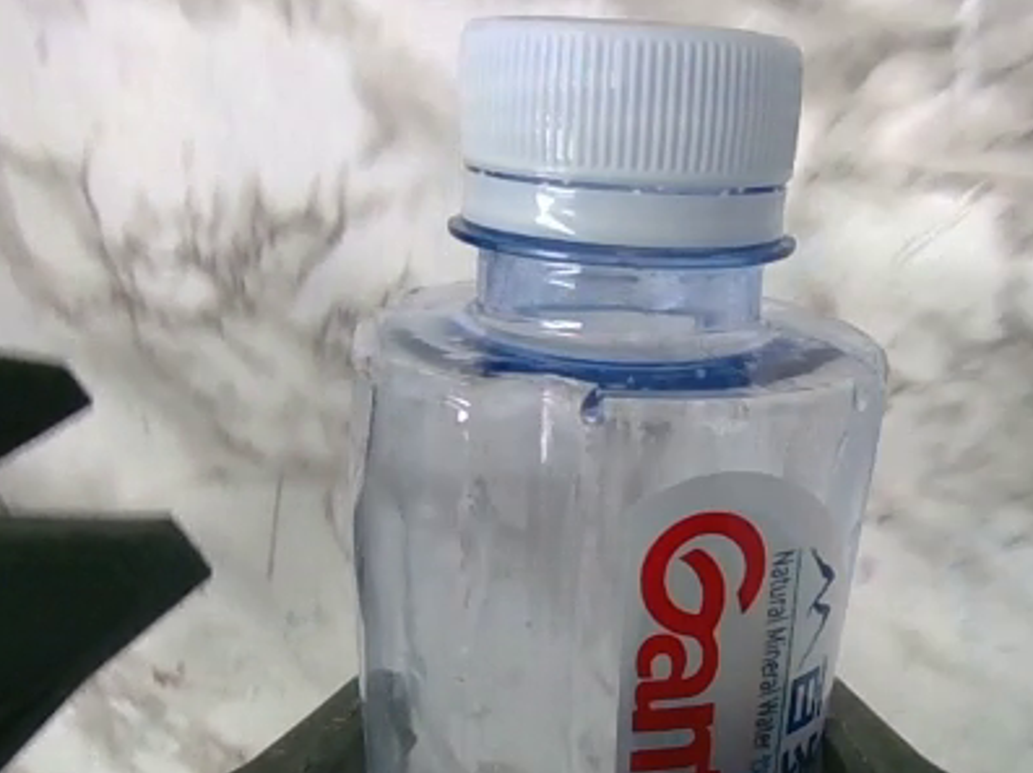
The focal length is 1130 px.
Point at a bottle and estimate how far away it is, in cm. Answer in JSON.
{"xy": [617, 417], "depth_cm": 9.2}
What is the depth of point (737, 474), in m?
0.096
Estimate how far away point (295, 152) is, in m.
0.293
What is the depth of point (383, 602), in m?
0.108
